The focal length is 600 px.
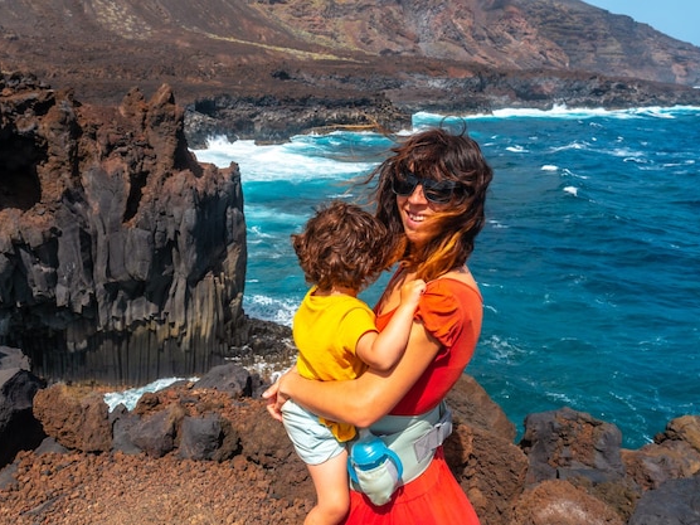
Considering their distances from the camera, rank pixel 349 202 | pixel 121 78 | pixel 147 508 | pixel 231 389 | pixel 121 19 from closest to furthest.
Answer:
pixel 349 202 → pixel 147 508 → pixel 231 389 → pixel 121 78 → pixel 121 19

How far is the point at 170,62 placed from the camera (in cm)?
4895

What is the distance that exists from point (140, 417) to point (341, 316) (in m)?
4.82

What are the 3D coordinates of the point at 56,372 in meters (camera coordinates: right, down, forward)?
(-5.35, 1.99, 10.71)

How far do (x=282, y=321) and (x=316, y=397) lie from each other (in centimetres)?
1348

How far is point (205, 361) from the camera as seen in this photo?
12067mm

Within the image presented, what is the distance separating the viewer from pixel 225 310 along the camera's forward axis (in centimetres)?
1218

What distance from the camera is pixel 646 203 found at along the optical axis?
30153 millimetres

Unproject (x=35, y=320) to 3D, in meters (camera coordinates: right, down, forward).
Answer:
(-5.46, 1.01, 10.23)

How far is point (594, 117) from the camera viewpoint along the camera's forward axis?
2922 inches

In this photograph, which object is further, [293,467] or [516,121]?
[516,121]

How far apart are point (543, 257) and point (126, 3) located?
6572 cm

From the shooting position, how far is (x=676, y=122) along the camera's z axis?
6978 cm

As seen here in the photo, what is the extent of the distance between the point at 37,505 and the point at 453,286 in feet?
15.2

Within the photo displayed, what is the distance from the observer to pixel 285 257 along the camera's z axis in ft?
66.6

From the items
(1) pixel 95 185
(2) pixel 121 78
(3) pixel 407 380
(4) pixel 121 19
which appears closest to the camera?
(3) pixel 407 380

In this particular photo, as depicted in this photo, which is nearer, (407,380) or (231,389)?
(407,380)

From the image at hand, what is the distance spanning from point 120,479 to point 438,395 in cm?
423

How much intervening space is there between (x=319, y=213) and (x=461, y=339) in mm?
800

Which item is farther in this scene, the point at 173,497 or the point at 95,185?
the point at 95,185

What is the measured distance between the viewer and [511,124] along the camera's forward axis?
209 feet

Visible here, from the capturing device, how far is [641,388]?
13.5 metres

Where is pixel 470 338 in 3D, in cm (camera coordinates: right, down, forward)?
(41, 26, 203)
